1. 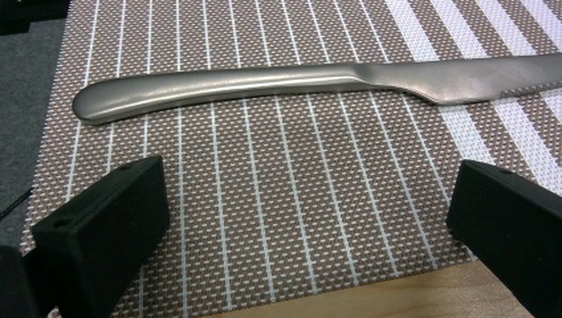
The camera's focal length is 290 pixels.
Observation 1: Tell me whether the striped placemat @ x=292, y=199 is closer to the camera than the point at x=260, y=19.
Yes.

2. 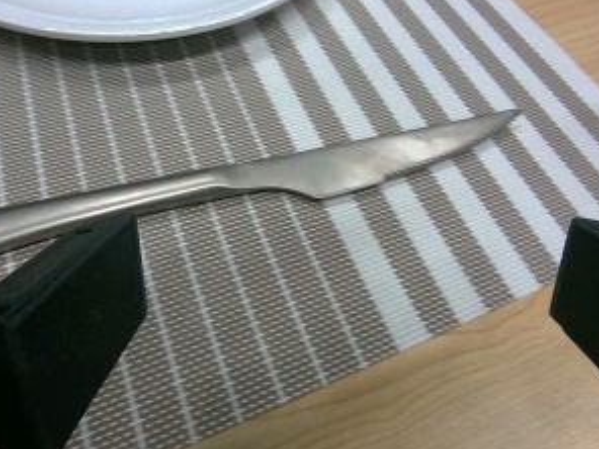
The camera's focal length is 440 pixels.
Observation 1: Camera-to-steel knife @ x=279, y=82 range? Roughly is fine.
Approximately 4 in.

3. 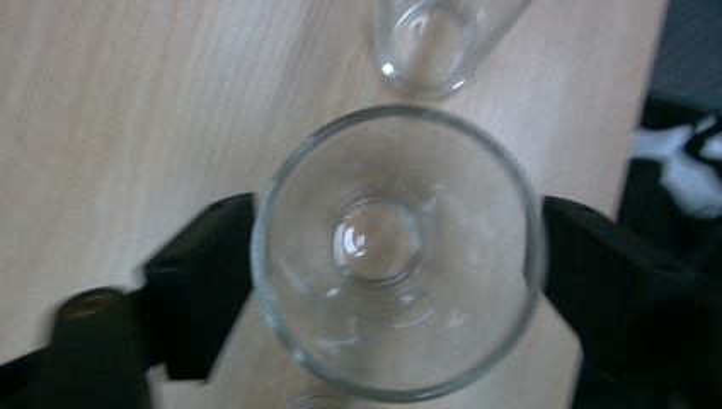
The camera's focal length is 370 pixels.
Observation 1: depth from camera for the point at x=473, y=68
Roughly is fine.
Approximately 5 in.

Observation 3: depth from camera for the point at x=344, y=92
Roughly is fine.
Approximately 8 in.

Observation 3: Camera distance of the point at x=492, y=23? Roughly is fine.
Approximately 8 in.

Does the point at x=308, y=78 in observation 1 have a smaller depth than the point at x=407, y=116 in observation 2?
Yes.

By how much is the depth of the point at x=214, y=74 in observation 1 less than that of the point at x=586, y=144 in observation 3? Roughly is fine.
3 in.

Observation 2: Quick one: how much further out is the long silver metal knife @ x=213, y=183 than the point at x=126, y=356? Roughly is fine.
Approximately 1 in.

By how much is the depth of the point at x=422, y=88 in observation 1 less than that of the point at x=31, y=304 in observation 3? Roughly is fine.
3 in.

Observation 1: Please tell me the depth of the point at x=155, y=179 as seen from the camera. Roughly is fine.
Approximately 3 in.

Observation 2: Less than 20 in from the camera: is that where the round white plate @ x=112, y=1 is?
Yes.

